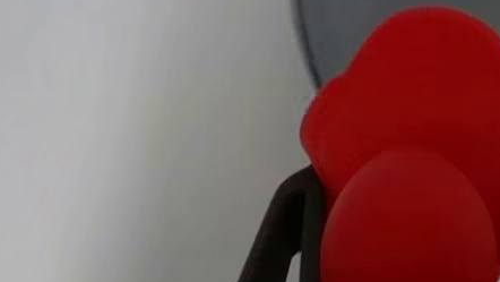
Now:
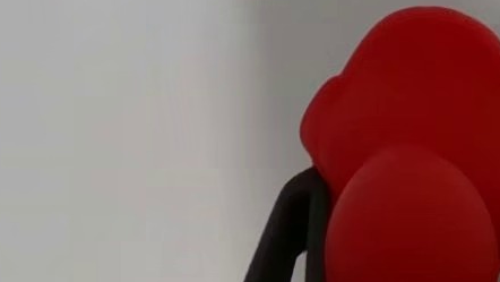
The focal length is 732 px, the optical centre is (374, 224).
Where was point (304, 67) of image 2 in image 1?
out of view
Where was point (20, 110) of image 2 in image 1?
out of view
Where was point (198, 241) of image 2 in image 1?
out of view
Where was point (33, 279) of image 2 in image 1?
out of view
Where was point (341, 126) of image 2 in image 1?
on the gripper
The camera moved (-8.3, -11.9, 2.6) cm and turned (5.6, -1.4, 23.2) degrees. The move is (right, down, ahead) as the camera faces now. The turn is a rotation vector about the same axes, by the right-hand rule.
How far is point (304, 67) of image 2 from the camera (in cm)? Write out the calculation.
In image 1: out of view, so can't triangulate
Depth by eye ≈ 26.7 cm
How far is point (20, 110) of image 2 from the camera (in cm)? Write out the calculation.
In image 1: out of view, so can't triangulate
Depth by eye ≈ 30.5 cm
